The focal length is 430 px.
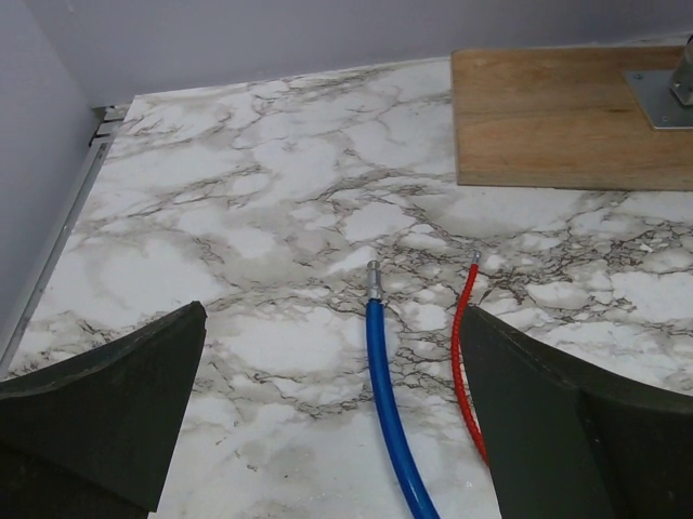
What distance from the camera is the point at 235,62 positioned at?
0.50 metres

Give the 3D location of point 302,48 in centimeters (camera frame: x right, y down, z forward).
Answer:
(-5.5, -25.6, 49.7)

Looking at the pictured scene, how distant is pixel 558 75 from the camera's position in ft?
1.44

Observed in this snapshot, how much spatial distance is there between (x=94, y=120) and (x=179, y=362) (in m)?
0.53

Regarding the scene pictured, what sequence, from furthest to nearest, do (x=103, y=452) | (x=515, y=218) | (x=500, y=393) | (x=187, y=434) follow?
1. (x=515, y=218)
2. (x=187, y=434)
3. (x=500, y=393)
4. (x=103, y=452)

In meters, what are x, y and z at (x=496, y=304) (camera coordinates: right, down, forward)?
(0.101, 0.027, 0.291)

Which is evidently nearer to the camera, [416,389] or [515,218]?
[416,389]

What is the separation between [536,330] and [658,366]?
0.07 m

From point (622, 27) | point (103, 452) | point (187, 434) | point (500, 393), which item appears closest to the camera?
point (103, 452)

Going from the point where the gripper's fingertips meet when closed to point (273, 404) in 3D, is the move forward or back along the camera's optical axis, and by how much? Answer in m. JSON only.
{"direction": "forward", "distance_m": 0.110}

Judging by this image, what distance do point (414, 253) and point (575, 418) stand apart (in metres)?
0.25

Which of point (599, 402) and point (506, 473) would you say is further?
point (506, 473)

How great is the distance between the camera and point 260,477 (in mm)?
234

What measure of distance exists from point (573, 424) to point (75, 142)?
1.862 ft

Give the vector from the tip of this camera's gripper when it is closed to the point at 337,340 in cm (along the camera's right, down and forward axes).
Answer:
(-0.2, 3.2, 13.4)

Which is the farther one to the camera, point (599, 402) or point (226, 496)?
point (226, 496)

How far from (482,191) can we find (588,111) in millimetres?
145

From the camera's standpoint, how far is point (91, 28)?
0.46 metres

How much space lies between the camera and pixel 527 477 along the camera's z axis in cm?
9.4

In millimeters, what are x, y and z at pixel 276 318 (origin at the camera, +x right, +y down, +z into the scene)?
(-51, 38, 298)

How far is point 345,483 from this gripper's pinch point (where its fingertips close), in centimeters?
12.8

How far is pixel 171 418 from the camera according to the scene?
122 millimetres

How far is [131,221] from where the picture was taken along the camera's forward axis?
371 millimetres

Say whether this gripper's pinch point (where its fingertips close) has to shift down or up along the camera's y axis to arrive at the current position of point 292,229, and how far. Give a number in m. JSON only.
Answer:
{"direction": "up", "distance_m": 0.047}

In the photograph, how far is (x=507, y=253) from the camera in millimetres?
317

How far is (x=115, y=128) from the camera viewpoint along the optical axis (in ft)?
1.60
